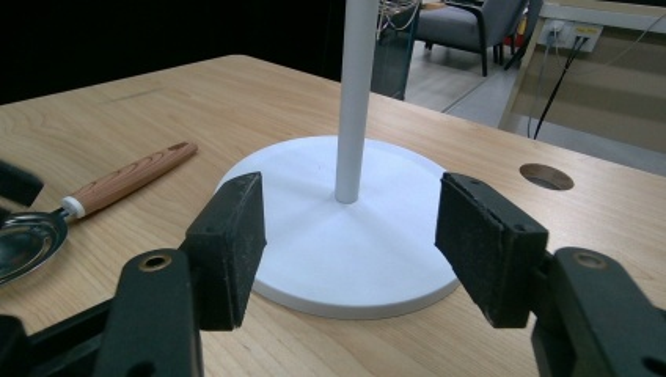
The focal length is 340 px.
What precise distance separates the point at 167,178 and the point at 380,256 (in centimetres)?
20.0

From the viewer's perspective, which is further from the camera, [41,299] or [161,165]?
[161,165]

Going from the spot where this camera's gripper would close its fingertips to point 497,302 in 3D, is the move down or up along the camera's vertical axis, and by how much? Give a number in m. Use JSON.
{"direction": "down", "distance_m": 0.020}

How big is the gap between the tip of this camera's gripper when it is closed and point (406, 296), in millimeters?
108

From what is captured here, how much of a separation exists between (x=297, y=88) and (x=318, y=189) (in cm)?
27.1

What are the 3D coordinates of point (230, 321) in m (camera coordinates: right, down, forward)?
(-0.023, 0.030, 0.078)

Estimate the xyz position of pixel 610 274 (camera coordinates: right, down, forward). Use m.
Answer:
(0.053, 0.016, 0.065)

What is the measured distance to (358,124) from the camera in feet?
0.764

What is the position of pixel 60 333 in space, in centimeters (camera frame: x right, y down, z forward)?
(-5.0, 2.7, 6.2)

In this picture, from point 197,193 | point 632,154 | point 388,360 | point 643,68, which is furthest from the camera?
point 632,154

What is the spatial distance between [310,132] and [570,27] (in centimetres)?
122.8

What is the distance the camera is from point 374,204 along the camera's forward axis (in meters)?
0.267

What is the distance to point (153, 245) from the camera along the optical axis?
0.233 metres

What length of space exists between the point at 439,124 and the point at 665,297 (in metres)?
0.269

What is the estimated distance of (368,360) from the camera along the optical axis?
177 millimetres

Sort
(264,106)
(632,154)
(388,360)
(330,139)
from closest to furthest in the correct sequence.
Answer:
(388,360)
(330,139)
(264,106)
(632,154)

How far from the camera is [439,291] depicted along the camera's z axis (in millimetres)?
204

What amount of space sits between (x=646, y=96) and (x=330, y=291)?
1.455 metres

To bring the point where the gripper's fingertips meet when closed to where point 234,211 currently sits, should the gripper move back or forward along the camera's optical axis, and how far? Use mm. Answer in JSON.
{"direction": "back", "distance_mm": 31}

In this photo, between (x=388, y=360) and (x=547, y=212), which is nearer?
(x=388, y=360)

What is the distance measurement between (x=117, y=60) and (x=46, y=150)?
2.959ft

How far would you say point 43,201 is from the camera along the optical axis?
0.265 meters

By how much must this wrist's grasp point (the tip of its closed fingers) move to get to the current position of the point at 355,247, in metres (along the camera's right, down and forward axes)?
(0.007, 0.033, 0.117)

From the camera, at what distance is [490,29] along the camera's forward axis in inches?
113.65

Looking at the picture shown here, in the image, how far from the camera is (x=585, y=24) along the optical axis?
1127 mm

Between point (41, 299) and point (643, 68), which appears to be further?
point (643, 68)

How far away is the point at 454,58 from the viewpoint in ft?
11.151
